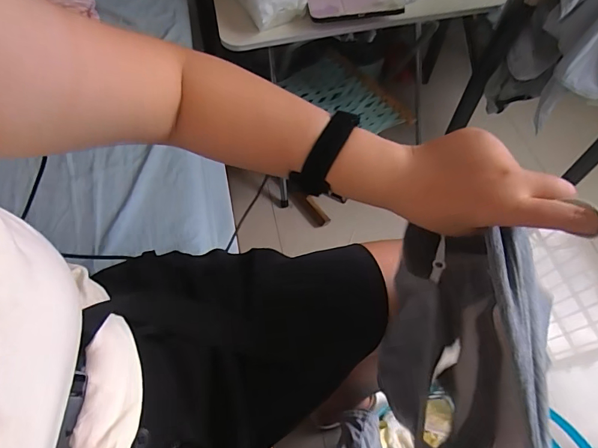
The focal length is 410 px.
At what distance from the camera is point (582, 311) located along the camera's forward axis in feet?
3.864

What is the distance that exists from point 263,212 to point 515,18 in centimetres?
75.4

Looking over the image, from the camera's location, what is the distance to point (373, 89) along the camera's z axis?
102.0 cm

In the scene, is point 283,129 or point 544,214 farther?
point 283,129

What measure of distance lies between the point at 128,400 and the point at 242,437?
0.116m

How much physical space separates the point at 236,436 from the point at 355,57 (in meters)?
0.997

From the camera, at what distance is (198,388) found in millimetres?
364

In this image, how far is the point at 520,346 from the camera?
28.4cm

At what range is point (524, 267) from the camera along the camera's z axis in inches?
12.61

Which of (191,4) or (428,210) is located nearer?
(428,210)

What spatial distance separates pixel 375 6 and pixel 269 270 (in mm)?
557

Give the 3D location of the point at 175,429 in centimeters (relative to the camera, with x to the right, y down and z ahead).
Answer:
(-10.2, 16.6, 33.4)

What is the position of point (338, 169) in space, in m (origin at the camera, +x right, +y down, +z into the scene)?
(0.031, -0.045, 0.327)

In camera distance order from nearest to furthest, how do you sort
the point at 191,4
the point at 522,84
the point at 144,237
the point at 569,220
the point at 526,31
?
the point at 569,220
the point at 144,237
the point at 526,31
the point at 522,84
the point at 191,4

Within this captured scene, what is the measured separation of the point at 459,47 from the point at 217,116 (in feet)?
4.570

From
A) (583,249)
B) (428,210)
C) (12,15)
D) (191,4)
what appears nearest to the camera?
(12,15)

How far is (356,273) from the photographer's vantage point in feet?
1.708

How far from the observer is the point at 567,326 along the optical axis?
120.6 centimetres

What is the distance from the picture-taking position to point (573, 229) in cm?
28.5

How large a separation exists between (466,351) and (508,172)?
186 mm

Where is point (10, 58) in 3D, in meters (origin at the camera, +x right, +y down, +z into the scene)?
(-0.145, -0.083, 0.186)

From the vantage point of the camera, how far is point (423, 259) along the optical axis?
419 millimetres

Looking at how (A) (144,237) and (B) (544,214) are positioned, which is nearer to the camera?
(B) (544,214)
